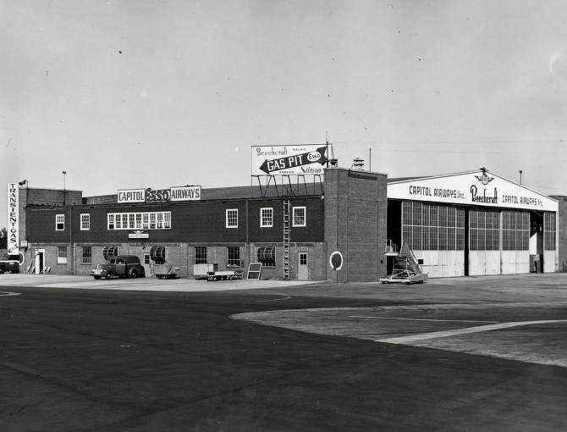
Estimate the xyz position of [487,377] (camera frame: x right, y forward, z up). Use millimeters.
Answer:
(3961, 12641, -3124)

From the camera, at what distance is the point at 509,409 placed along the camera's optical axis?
1005 centimetres

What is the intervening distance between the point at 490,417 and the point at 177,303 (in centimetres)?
2322

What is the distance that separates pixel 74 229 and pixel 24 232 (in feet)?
26.3

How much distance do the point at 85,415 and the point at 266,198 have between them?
48.0 metres

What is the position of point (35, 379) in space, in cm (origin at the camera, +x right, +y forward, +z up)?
(-468, 1228, -308)

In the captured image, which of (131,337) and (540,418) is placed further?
(131,337)

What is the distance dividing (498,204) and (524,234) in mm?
7571

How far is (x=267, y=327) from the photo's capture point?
69.1ft

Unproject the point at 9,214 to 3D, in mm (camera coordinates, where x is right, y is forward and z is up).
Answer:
(-31479, 75000, 146)

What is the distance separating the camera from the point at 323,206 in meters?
54.3

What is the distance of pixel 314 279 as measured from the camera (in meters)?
54.5

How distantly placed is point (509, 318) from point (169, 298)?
18.6 m

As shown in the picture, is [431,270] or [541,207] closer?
[431,270]

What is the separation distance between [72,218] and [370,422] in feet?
221

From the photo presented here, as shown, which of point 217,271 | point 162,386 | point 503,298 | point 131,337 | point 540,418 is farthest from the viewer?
point 217,271

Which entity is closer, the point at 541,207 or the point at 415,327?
the point at 415,327

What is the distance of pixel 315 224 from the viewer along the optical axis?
5469 centimetres

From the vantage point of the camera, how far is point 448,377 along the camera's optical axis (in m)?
12.6

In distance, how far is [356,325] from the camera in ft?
71.0

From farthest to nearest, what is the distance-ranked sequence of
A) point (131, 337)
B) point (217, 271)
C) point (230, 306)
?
point (217, 271) → point (230, 306) → point (131, 337)

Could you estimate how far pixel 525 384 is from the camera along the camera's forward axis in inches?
470

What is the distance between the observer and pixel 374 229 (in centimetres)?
5638
